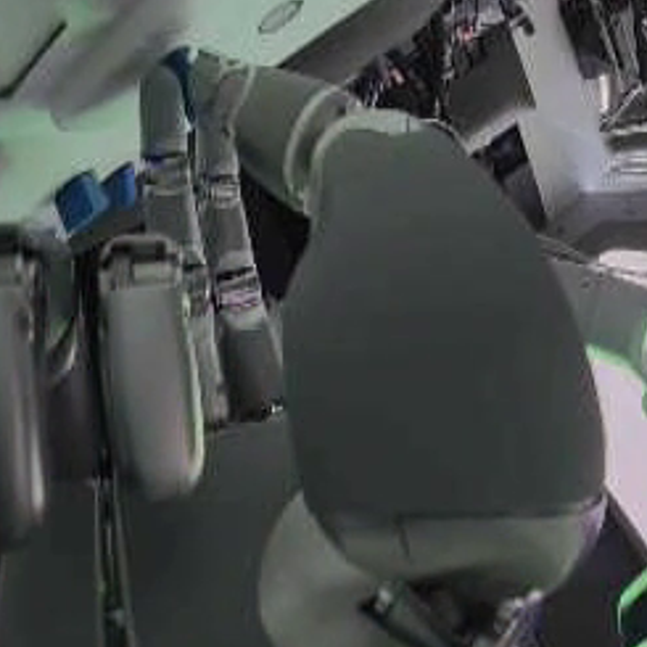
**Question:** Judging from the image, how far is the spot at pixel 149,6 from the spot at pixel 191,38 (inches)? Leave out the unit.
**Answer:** 1

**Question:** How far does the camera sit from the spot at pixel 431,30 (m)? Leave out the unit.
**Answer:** 0.56

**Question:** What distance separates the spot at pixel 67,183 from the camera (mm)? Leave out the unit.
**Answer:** 133

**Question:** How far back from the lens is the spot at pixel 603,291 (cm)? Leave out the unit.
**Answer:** 40

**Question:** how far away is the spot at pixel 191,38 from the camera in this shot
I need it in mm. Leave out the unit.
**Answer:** 97

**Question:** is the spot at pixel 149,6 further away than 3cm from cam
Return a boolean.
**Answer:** True

